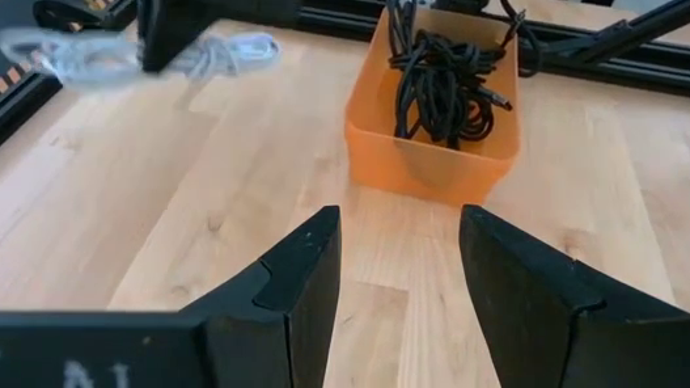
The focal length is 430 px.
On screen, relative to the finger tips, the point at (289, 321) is lower.
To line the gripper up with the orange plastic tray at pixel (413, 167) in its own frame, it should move 28 mm right and 57 mm down.
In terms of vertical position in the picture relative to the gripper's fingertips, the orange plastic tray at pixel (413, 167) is further up.
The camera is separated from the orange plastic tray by 307 mm.
